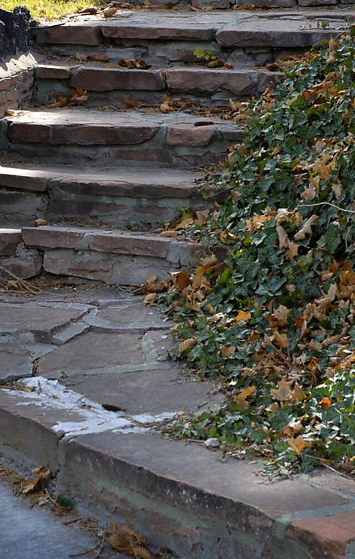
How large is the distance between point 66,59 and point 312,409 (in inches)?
146

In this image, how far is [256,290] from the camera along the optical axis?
390 cm

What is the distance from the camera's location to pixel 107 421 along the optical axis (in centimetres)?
333

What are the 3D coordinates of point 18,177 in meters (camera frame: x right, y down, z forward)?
(-0.85, -0.55, 5.09)

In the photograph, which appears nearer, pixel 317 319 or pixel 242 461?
pixel 242 461

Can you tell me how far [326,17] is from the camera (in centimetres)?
632

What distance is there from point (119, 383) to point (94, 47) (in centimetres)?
320

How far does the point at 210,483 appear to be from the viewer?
2819mm

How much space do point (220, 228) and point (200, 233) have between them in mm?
114

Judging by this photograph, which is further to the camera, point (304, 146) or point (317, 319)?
point (304, 146)

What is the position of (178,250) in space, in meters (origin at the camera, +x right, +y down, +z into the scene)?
(0.00, -0.14, 4.49)

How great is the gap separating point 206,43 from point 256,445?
3.56 m

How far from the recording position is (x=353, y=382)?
3207 millimetres

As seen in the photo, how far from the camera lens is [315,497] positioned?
8.96 ft

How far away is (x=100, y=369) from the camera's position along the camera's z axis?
12.4 feet

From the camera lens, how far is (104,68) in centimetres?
593

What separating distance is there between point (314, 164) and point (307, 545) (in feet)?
6.58

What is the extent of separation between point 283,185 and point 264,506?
6.45ft

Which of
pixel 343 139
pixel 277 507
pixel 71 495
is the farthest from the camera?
pixel 343 139

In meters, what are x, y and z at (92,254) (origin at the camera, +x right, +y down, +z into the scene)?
(-0.42, -0.12, 4.72)

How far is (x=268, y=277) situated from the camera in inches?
155

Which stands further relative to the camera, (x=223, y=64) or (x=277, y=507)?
(x=223, y=64)

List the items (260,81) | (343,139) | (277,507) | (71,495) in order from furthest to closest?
(260,81), (343,139), (71,495), (277,507)
